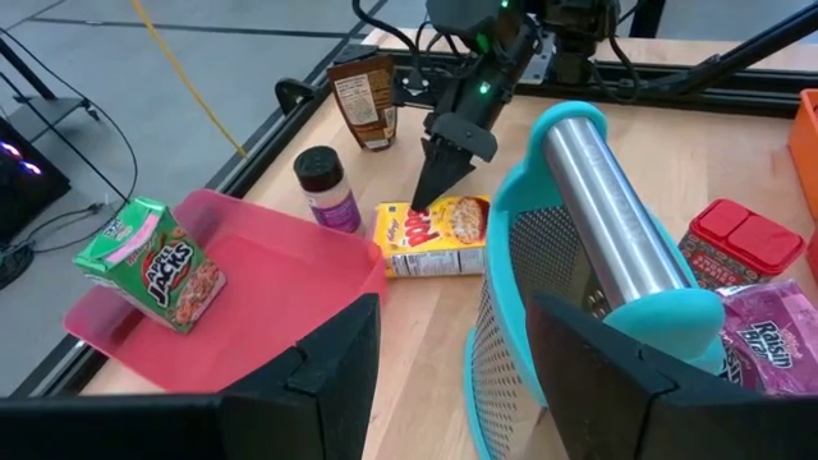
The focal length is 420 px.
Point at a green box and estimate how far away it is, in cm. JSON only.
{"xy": [143, 260], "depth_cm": 35.7}
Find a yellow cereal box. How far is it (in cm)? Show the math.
Pixel: (430, 242)
Edges: (430, 205), (433, 275)
Apparent size = sqrt((433 - 430)^2 + (275 - 205)^2) = 70 px
Actual size: about 7.1 cm
Distance from the camera = focal length * actual size / apparent size = 420 * 7.1 / 70 = 42.6 cm
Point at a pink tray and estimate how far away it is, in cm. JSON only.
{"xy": [299, 267], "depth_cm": 45.2}
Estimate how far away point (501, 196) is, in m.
0.213
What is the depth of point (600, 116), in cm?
17.9
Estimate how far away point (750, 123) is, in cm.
49.4
